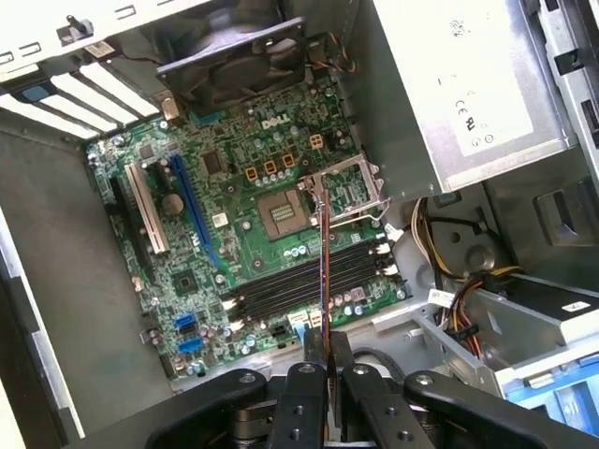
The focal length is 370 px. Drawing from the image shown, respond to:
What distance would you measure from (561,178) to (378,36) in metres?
0.148

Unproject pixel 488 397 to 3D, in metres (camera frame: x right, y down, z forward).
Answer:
(0.050, 0.045, 0.097)

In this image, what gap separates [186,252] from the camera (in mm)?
350

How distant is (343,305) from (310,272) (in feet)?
0.146

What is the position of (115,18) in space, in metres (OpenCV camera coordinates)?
(-0.096, -0.110, 0.191)

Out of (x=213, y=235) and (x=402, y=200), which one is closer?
(x=402, y=200)

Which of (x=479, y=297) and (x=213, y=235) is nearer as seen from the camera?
(x=479, y=297)

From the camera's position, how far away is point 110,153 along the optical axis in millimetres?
349

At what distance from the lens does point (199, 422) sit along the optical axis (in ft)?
0.294

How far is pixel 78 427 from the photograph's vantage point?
0.674 feet

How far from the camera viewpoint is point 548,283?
0.875 feet

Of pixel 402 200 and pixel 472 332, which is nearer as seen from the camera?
pixel 402 200

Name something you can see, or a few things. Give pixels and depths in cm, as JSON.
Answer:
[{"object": "processor socket", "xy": [280, 212], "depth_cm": 34.9}]

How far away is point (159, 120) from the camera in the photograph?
34.9 cm

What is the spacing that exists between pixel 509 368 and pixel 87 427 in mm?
264

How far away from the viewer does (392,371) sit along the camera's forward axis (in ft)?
1.166

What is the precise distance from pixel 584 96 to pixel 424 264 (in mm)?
198

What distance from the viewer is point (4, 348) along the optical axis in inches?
7.71
